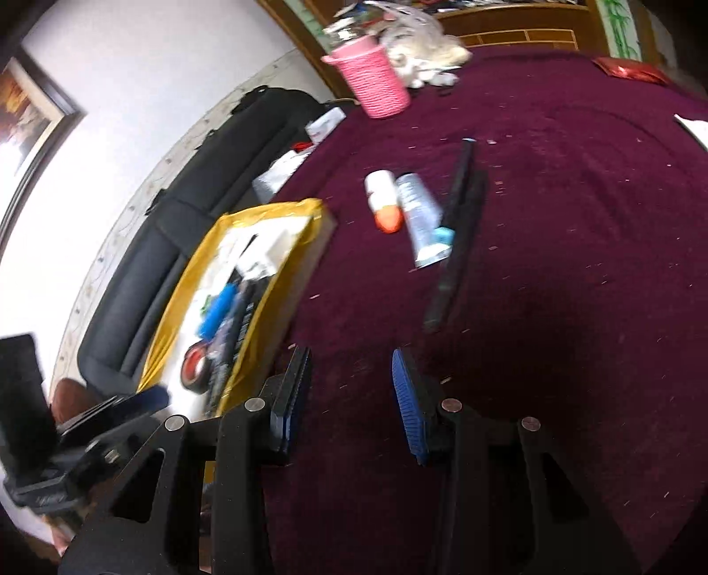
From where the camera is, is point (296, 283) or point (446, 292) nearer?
point (446, 292)

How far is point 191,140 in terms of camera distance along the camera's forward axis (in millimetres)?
1065

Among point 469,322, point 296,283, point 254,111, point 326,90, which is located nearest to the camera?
point 469,322

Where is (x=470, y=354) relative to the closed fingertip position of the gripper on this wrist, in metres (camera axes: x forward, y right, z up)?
(0.017, 0.069, -0.002)

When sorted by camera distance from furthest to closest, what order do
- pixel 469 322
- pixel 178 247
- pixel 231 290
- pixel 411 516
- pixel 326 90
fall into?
1. pixel 326 90
2. pixel 178 247
3. pixel 231 290
4. pixel 469 322
5. pixel 411 516

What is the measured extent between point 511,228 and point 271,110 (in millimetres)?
1359

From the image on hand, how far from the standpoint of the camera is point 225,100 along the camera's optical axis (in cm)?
110.6

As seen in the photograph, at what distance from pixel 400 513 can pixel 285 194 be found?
1.332 feet

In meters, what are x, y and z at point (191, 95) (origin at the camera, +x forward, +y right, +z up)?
(0.975, -0.833, 1.009)

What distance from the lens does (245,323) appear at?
0.806 ft

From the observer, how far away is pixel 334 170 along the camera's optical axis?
349mm

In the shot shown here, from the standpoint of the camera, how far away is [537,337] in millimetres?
128

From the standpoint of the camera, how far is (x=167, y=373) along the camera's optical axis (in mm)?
284

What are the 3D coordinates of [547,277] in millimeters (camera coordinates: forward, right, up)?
(140, 124, 7)

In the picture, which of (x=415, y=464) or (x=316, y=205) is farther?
(x=316, y=205)

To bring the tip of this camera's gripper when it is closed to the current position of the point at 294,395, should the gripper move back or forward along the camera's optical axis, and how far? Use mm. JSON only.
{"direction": "back", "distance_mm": 48}

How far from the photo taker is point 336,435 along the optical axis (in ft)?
0.529

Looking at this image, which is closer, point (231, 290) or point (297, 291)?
point (297, 291)

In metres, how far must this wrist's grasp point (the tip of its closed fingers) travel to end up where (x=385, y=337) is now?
0.058

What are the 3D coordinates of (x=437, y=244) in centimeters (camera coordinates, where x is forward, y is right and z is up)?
(19.1, 6.3, 3.2)

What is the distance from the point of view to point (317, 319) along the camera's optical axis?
0.225 metres

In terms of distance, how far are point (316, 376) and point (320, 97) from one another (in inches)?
70.98

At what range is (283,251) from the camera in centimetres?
28.4

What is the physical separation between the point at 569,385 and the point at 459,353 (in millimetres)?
71

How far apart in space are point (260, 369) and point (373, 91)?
39.7 cm

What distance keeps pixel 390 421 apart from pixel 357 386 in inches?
1.35

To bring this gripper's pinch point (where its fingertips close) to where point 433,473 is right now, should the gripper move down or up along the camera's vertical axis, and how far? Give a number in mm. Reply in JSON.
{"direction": "down", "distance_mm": 65}
